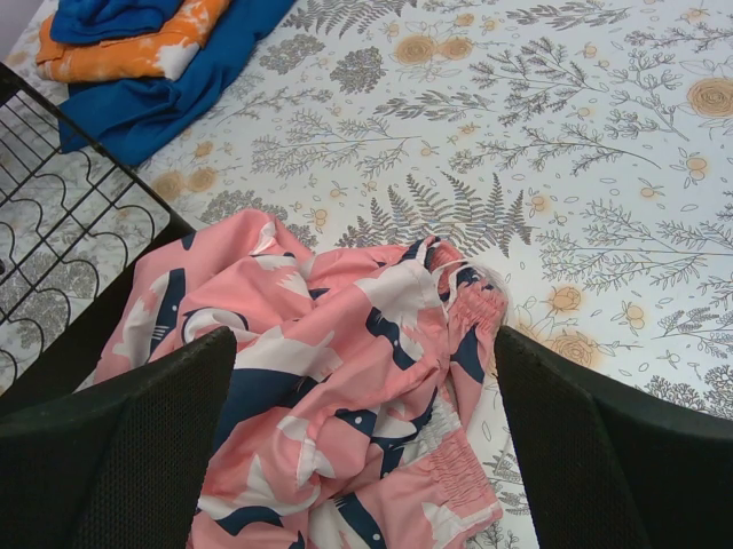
Depth estimate for the point at (355, 286), please.
Answer: 267mm.
Distance of the point at (388, 339) from the lens?
Answer: 279mm.
Seen from the camera, which is farther off, the point at (33, 78) or the point at (412, 348)?
Answer: The point at (33, 78).
Camera distance of the point at (698, 240)?
Answer: 314mm.
Tell me the distance from the camera to the point at (194, 191).
Answer: 447mm.
how far away is the point at (79, 299) from the camera in this shot
Answer: 404mm.
